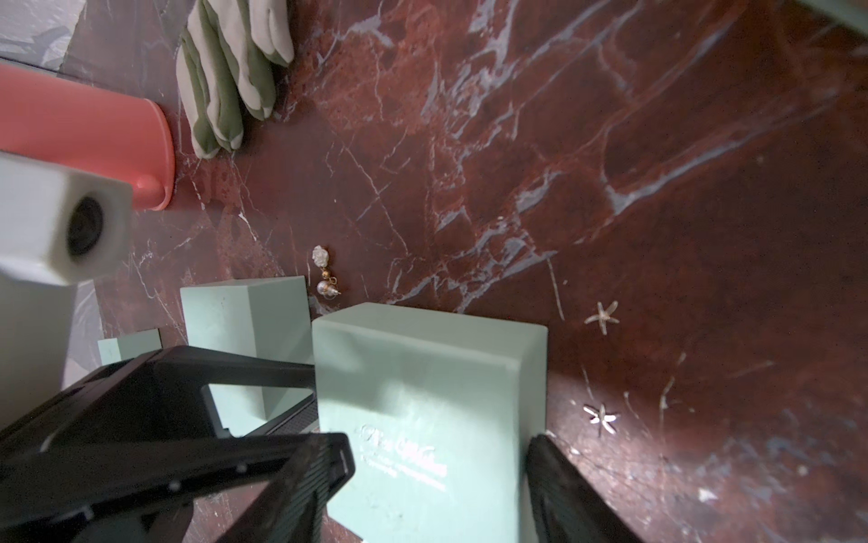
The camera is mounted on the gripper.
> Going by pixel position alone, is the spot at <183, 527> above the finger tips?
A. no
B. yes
A. no
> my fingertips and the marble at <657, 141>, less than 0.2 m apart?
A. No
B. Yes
B. Yes
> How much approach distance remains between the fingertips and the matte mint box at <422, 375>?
16 mm.
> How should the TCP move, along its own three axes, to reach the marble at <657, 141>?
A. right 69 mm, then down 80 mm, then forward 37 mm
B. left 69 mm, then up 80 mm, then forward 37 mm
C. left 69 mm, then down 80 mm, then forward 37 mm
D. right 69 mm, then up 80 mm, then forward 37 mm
D. right 69 mm, then up 80 mm, then forward 37 mm
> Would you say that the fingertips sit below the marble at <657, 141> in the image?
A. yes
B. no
A. yes
